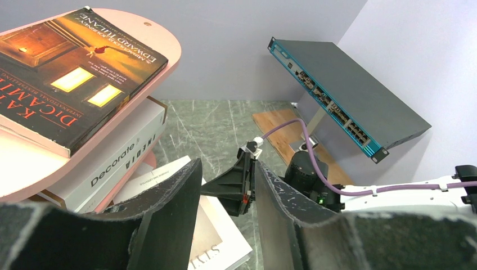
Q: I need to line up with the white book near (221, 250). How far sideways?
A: That's 0.02 meters left.
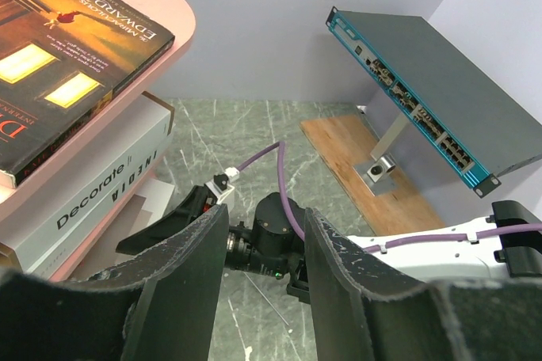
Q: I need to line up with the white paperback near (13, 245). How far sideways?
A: That's 0.19 meters left.
